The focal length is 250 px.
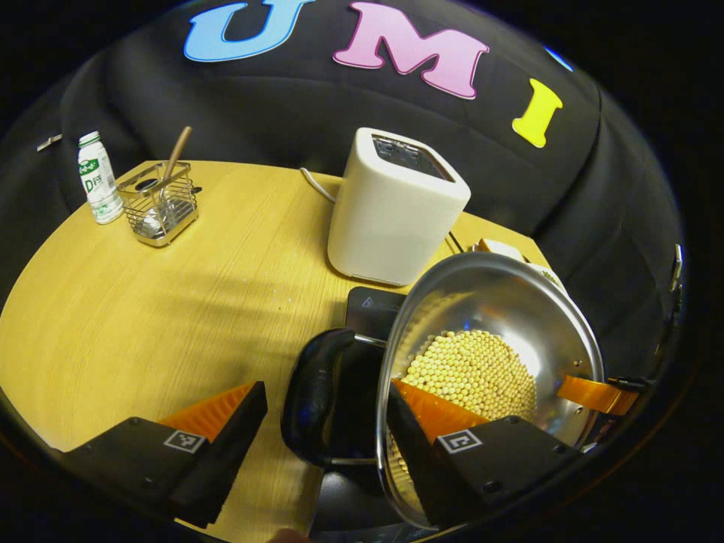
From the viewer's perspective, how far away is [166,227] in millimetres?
250

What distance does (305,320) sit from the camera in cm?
25.9

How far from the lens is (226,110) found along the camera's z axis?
1.372 feet

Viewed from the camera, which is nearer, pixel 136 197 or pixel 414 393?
pixel 414 393

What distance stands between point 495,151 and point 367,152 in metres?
0.562

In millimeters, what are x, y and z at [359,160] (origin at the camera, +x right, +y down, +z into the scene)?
(1, -116, 203)

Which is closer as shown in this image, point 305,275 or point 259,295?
point 259,295

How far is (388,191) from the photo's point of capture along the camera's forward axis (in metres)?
0.207

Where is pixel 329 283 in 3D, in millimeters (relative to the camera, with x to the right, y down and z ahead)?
(-41, 17, 309)

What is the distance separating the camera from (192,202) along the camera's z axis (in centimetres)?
28.9

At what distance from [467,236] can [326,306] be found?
332 millimetres

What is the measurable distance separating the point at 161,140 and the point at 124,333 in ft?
2.050

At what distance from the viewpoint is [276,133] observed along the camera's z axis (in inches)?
19.89

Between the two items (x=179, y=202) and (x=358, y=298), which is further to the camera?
(x=179, y=202)

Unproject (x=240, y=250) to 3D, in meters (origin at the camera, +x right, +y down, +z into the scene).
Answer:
(-0.165, -0.033, 0.303)

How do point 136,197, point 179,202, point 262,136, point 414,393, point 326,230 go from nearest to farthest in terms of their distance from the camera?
point 414,393, point 136,197, point 179,202, point 326,230, point 262,136

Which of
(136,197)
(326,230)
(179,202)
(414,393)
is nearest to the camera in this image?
(414,393)

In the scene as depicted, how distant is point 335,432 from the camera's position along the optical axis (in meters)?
0.135

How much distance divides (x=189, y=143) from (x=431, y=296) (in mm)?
719

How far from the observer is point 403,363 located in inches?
7.45

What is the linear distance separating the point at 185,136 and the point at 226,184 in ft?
0.576

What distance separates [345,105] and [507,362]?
64.6 cm

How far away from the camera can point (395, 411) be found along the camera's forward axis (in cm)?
11.2
